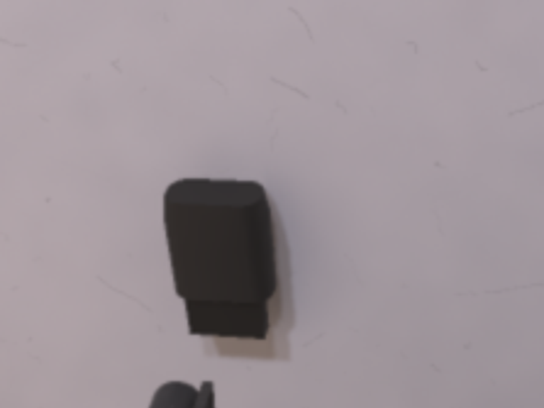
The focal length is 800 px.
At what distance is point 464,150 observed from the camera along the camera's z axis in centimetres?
17.9

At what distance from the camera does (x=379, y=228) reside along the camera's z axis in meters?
0.20

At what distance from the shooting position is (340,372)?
22.5cm

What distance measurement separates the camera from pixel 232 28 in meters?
0.17

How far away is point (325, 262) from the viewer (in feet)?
0.67

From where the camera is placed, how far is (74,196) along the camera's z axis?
210mm

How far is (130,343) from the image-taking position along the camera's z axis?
23.4 centimetres

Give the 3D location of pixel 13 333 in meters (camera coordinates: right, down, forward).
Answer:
(-0.073, 0.036, 0.242)

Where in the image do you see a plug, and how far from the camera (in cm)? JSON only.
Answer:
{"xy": [220, 255], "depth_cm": 19.5}

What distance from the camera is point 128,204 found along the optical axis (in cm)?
20.8

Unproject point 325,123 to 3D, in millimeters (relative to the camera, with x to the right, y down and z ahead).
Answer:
(12, -18, 183)
